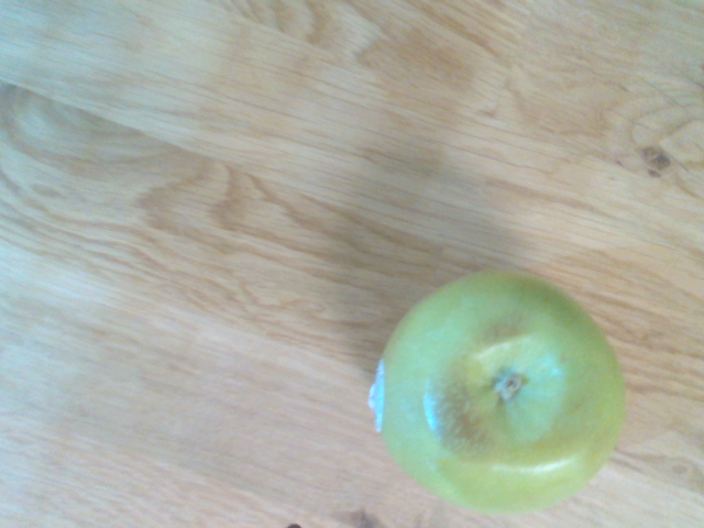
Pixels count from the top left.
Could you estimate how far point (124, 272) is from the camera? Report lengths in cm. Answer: 23.5 cm
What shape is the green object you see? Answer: It is round, with a dip in the middle of the top.
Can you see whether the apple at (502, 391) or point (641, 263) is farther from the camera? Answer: point (641, 263)
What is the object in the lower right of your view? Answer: A green apple
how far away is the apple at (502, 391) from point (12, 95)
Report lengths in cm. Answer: 18.9 cm
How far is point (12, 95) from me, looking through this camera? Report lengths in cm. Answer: 23.1 cm
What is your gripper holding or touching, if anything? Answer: Nothing that can be seen
